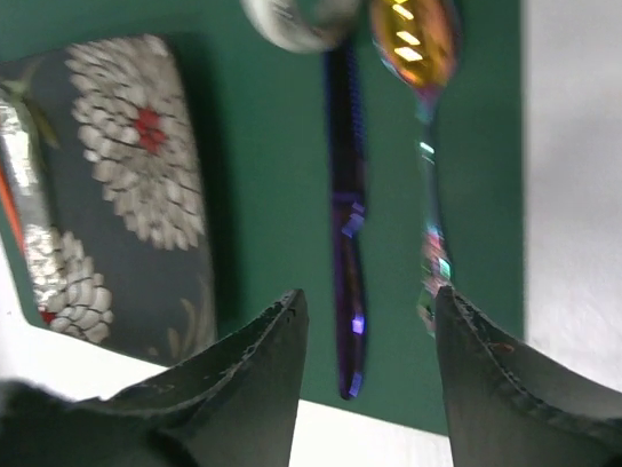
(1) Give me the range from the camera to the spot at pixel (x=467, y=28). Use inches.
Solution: 7.6
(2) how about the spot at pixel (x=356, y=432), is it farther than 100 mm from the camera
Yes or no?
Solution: Yes.
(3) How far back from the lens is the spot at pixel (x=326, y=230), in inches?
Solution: 10.1
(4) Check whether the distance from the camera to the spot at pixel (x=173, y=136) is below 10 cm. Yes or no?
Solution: No.
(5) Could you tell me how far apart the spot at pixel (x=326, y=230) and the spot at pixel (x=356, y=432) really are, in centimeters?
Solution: 11.8
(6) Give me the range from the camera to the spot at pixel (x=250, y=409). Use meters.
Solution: 0.083
